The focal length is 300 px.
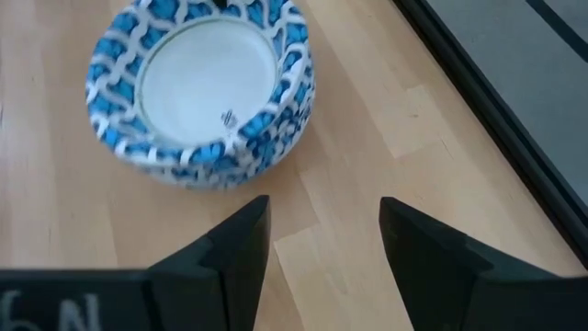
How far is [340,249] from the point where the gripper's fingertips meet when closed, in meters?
0.170

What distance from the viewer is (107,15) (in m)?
0.367

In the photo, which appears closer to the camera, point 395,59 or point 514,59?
point 395,59

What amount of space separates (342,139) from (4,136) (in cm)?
35.8

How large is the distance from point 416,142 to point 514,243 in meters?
0.123

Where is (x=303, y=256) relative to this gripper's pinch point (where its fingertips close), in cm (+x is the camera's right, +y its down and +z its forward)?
(-0.3, 6.1, 15.7)

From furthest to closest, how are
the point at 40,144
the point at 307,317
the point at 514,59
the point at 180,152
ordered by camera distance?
the point at 514,59 → the point at 40,144 → the point at 307,317 → the point at 180,152

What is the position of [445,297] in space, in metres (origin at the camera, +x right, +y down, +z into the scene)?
(0.036, 0.032, 0.072)

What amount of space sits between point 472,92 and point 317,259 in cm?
23.0

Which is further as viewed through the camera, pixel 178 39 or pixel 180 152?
pixel 178 39

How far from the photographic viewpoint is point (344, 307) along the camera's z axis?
0.251 m

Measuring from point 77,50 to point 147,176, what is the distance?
0.193 meters

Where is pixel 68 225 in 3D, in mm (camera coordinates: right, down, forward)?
(-216, 56, 281)

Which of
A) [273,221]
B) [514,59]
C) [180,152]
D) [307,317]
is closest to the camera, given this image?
[180,152]

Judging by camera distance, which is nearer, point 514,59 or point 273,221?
point 273,221

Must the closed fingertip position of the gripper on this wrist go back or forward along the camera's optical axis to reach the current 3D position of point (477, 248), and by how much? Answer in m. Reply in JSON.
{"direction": "back", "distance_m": 0.038}

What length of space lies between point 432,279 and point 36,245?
34.4 centimetres

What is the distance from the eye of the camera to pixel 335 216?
0.277 m

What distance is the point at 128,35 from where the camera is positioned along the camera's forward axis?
25.3cm

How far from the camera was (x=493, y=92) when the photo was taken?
0.294 meters

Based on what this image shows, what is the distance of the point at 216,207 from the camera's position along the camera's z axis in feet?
0.929

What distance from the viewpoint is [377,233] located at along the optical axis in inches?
10.65

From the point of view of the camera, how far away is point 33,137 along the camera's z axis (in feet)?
1.029

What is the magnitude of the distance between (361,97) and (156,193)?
0.230 metres

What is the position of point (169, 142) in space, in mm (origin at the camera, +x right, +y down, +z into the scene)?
(-101, -19, 240)

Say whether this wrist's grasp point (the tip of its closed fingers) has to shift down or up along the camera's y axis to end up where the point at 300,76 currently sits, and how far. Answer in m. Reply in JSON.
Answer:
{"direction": "up", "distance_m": 0.081}

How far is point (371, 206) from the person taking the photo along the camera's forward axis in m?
0.279
